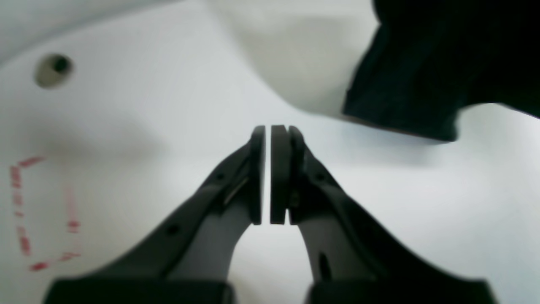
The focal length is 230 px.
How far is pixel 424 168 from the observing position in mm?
311

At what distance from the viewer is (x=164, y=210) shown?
11.95 inches

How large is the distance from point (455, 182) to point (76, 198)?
516 millimetres

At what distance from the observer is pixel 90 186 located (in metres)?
0.32

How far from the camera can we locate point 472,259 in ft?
0.89

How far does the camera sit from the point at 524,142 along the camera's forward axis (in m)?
0.32

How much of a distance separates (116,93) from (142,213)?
0.21m

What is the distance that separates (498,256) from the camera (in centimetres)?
27.1

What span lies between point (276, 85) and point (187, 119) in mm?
148

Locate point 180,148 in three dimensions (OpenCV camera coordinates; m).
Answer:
(-0.137, -0.008, 0.335)

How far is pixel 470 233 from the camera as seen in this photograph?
281 mm

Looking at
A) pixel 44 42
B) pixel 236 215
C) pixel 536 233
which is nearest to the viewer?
pixel 236 215

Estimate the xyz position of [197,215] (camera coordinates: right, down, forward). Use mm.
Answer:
(-23, 18, 67)

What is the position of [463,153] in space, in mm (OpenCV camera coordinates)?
(261, -1, 315)

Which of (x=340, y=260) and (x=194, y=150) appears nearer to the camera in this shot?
(x=340, y=260)

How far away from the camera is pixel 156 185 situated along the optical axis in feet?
1.04

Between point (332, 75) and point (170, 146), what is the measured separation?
10.82 inches

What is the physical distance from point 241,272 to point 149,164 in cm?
19.6

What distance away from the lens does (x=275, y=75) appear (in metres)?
0.38

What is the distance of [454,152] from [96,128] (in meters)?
0.53

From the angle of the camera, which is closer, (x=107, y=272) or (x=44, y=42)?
(x=107, y=272)

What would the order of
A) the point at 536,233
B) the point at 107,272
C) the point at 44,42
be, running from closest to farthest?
the point at 107,272 < the point at 536,233 < the point at 44,42

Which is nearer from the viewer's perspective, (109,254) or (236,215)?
(236,215)
